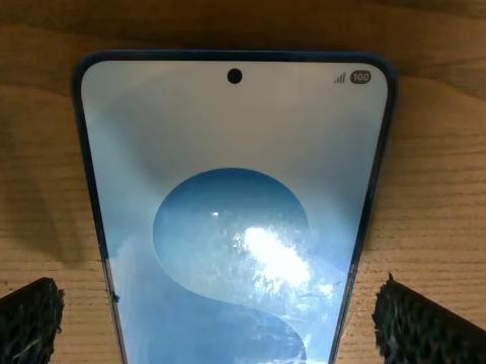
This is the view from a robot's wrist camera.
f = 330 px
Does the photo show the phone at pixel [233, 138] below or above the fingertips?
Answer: above
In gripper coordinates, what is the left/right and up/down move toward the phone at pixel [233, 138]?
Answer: 0.4 centimetres to the right, 4.6 centimetres up
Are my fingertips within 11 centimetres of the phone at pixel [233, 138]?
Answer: yes
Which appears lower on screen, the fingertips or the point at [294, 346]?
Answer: the point at [294, 346]
